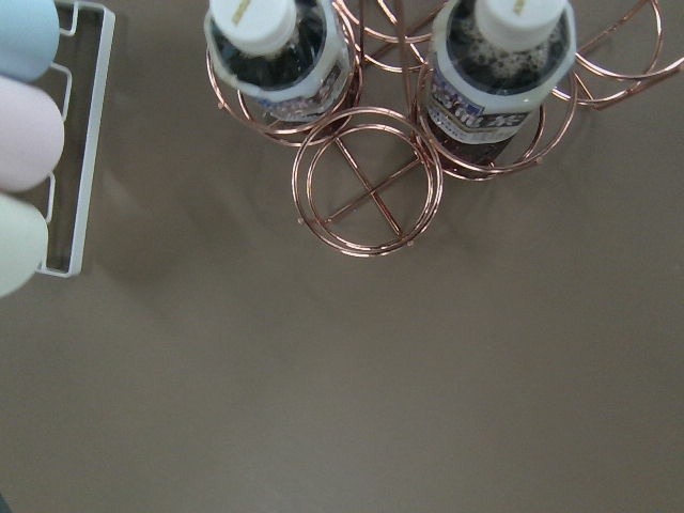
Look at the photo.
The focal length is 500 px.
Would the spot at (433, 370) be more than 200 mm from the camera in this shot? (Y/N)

Y

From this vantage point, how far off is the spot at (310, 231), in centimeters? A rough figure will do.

40 cm

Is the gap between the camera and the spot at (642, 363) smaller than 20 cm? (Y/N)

N

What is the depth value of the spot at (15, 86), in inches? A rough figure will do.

12 in

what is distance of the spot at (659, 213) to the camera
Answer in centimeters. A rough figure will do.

38 cm

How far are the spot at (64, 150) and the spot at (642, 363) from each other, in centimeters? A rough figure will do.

50 cm

